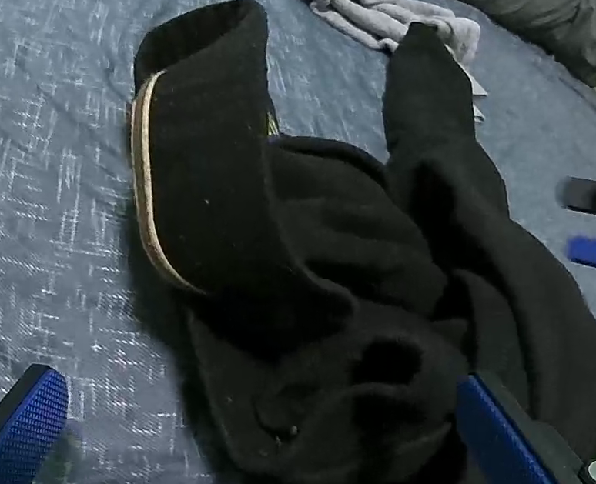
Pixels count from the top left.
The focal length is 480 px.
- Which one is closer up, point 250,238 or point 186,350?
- point 250,238
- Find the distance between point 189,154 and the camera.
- 15.4cm
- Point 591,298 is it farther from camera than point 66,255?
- yep
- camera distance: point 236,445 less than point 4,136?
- yep
